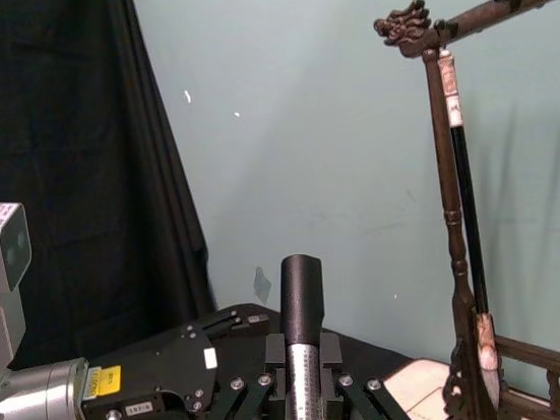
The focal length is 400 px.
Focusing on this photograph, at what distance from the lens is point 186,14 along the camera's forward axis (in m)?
0.742

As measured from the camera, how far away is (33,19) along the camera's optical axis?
2.556 feet

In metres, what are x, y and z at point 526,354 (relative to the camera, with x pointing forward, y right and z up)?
(0.275, 0.174, -0.102)

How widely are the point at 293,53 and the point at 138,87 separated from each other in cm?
43.4

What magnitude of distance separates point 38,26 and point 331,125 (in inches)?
25.51

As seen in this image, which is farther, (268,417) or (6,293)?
(6,293)

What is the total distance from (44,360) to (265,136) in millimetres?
613

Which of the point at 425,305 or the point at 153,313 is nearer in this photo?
the point at 425,305

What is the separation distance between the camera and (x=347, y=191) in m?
0.526

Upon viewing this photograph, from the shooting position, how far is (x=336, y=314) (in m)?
0.594

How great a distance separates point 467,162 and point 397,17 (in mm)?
123

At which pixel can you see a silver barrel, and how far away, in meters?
(303, 380), 0.148 meters

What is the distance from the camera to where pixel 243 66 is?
640 mm

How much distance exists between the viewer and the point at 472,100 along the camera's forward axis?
0.371m

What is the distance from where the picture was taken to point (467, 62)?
1.205ft

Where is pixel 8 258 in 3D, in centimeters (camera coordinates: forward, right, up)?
(21.9, -14.9, -2.7)

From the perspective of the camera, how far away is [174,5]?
0.767 metres

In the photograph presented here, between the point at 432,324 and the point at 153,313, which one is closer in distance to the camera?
the point at 432,324
